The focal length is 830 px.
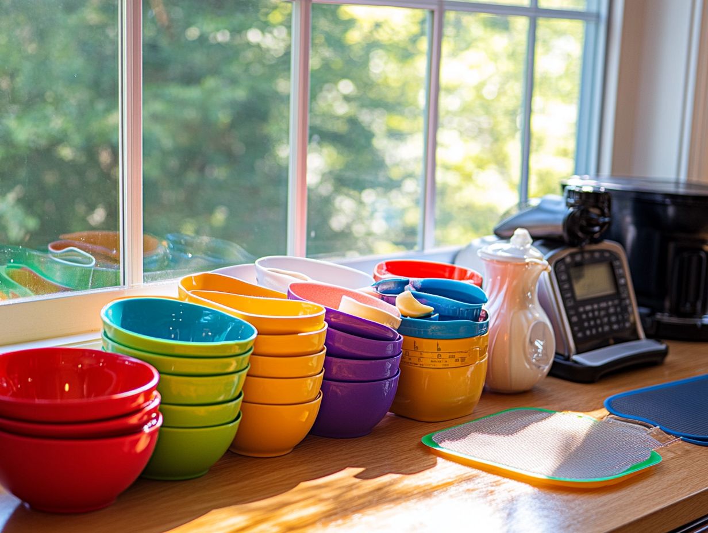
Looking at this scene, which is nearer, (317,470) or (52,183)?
(317,470)

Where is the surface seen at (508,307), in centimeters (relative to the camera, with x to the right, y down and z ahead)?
(24, 7, 132)

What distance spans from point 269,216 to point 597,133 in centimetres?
100

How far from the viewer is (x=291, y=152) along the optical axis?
60.6 inches

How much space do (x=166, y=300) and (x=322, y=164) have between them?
63cm

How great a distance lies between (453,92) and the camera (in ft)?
6.02

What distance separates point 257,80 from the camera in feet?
5.00

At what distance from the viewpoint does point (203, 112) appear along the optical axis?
61.3 inches

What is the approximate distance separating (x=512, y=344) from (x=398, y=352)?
269 mm

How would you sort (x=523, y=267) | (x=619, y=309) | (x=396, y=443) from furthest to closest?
(x=619, y=309), (x=523, y=267), (x=396, y=443)

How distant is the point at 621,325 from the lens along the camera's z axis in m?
1.56

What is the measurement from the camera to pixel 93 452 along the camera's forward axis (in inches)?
31.9

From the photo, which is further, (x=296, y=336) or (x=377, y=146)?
(x=377, y=146)

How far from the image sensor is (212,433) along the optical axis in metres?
0.93

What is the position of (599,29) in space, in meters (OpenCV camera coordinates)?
(0.62, -0.60, 2.09)

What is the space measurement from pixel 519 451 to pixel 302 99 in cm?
76

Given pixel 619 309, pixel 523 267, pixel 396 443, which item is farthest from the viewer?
pixel 619 309

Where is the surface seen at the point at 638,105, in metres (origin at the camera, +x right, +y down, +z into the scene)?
(0.72, -0.41, 2.12)

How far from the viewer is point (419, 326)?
116cm

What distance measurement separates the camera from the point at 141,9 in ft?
4.18

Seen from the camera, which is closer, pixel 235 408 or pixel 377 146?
pixel 235 408

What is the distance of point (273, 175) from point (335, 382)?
0.59 metres

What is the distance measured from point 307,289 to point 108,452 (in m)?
0.44
